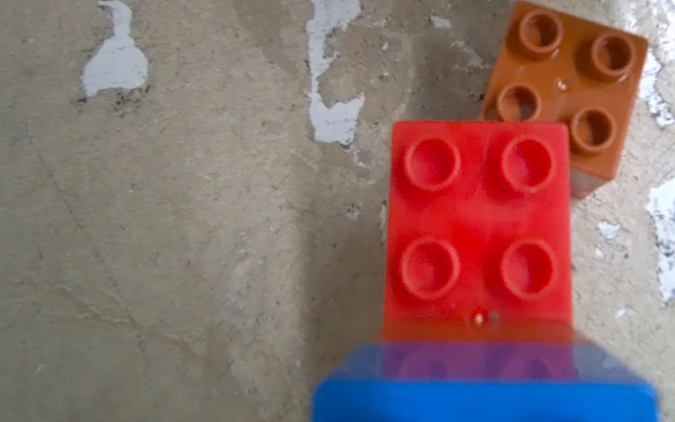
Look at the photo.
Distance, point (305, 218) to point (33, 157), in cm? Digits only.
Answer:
8.7
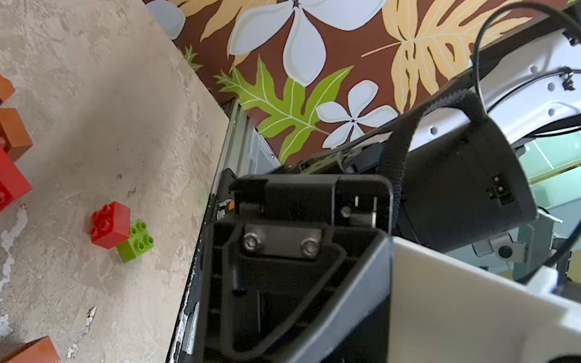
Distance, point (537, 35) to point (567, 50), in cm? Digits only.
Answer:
2.4
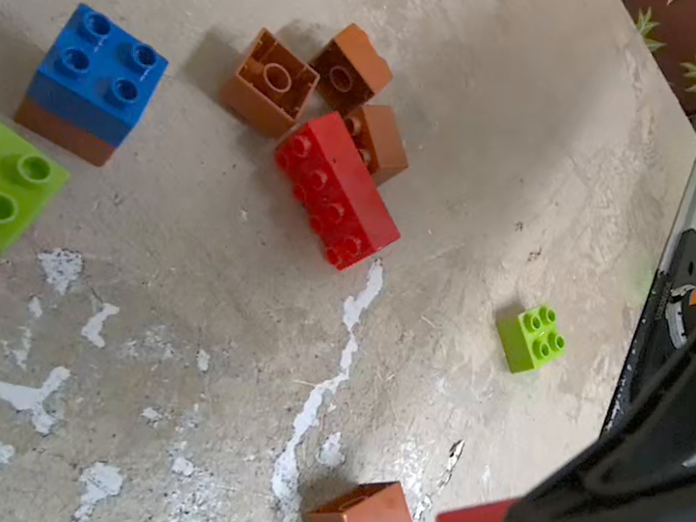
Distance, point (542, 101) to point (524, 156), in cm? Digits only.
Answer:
5.8
